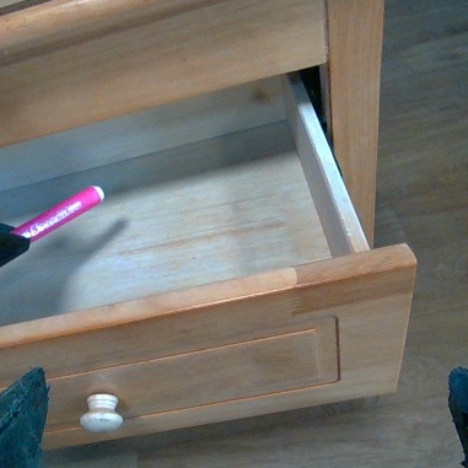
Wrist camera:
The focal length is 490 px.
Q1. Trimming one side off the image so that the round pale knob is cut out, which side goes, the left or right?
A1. left

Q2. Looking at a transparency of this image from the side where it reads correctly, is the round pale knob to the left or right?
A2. left

